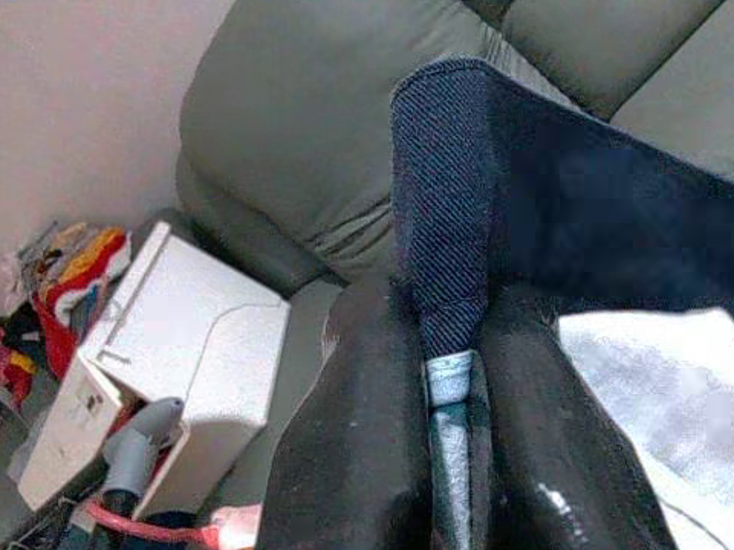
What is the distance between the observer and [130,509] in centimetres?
39.3

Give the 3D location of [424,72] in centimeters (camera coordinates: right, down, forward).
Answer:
(0.8, -2.8, 8.6)

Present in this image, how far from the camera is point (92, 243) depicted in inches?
54.30

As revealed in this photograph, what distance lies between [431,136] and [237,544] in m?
0.372

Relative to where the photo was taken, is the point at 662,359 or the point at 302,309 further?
the point at 302,309

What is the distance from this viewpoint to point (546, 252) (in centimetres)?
11.3

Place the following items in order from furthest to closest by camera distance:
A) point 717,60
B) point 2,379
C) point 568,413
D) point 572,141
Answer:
point 2,379 > point 717,60 > point 572,141 > point 568,413

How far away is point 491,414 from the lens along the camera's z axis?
2.65 inches

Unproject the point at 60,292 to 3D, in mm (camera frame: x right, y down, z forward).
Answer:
(-651, 37, 1343)

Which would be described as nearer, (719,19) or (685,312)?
(685,312)

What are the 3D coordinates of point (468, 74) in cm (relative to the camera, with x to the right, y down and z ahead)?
(1.4, -2.8, 8.5)

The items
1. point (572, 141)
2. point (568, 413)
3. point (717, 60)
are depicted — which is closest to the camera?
point (568, 413)

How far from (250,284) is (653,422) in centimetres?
108.6

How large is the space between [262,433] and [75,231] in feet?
2.497

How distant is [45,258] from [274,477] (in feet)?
4.841

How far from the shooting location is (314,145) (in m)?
1.003

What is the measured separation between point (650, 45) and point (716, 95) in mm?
171

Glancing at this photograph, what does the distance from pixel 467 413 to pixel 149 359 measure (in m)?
0.903

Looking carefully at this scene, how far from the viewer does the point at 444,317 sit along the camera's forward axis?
0.277ft

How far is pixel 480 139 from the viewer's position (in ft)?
0.280

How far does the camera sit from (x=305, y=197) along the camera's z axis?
104.9cm

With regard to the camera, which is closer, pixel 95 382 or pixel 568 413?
pixel 568 413

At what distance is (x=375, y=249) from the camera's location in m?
1.033
